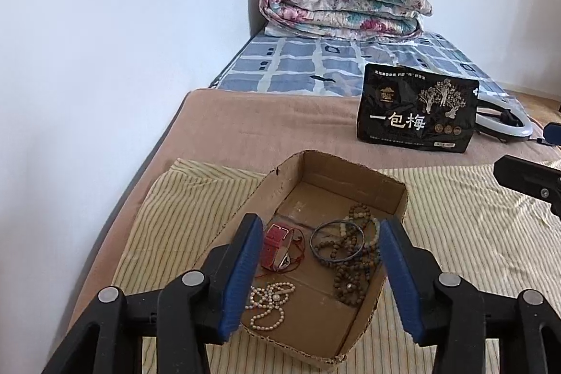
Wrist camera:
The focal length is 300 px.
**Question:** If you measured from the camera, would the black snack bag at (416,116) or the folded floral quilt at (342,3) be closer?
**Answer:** black snack bag

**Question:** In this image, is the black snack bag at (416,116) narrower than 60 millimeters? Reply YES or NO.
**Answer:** NO

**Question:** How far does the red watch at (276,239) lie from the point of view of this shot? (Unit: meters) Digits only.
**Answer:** 0.304

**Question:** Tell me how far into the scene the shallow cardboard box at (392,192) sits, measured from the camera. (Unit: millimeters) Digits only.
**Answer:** 399

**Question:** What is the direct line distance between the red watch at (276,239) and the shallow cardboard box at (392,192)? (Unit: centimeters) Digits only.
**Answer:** 17.9

